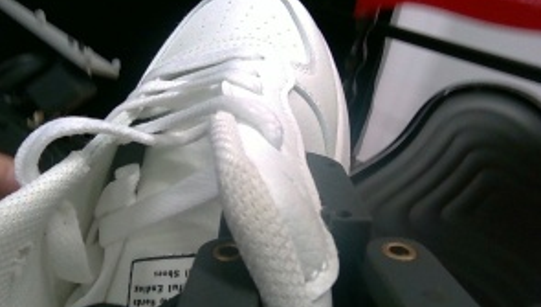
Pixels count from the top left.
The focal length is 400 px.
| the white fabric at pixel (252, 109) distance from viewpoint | 101mm |
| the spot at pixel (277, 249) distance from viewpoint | 69mm |
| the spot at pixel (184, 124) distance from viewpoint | 121mm |
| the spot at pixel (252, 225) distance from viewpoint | 70mm |
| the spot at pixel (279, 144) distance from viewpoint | 94mm |
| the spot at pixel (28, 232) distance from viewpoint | 77mm |
